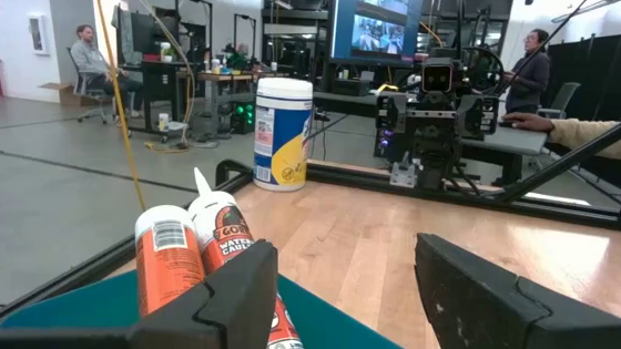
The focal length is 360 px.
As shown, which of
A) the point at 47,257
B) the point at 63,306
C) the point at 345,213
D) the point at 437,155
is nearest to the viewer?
the point at 63,306

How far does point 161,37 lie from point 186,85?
2.123ft

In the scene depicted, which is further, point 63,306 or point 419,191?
point 419,191

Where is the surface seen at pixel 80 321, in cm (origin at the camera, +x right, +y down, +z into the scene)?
(-18.6, 11.9, 28.5)

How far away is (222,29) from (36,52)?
9.377ft

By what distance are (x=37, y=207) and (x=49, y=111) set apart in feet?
12.203

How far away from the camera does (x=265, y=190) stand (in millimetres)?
709

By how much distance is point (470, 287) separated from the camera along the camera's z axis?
0.239 ft

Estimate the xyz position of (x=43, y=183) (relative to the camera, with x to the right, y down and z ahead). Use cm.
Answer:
(-216.4, 7.2, 288.3)

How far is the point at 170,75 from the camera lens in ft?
14.685

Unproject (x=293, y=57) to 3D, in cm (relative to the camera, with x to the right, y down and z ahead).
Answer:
(-26.4, -180.4, 555.3)

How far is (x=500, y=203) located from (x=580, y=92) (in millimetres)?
4227

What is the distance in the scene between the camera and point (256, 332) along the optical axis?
0.258 feet

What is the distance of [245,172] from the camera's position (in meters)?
0.741

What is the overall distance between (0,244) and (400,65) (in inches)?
92.94

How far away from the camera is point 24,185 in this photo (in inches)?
110.30

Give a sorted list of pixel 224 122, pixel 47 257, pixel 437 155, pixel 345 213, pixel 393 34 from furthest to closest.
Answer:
pixel 224 122
pixel 47 257
pixel 393 34
pixel 437 155
pixel 345 213

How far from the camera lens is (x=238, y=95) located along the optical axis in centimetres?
520.5

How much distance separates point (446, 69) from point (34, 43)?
267.92 inches

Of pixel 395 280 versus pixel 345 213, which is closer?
pixel 395 280

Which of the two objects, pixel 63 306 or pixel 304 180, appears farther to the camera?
pixel 304 180

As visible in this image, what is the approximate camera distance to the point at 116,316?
0.312 meters

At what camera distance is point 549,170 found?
66.6 centimetres
